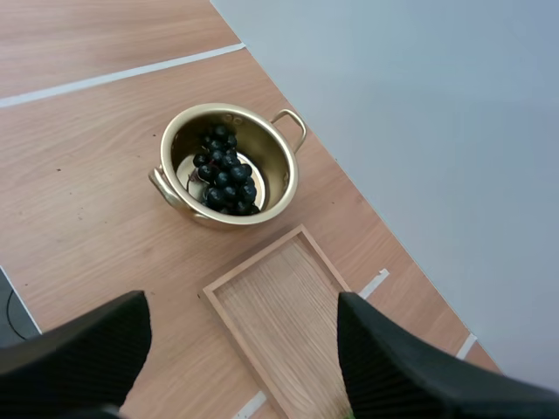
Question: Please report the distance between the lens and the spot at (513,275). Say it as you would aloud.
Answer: Forty-three centimetres.

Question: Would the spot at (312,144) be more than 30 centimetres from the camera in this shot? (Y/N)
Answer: Y.

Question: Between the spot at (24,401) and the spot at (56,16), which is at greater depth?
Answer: The spot at (56,16).

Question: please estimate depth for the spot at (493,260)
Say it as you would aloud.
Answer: Forty-four centimetres.

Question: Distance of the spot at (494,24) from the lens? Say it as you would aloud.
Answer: Thirty-three centimetres.

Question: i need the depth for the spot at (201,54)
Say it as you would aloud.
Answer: Fifty-four centimetres.

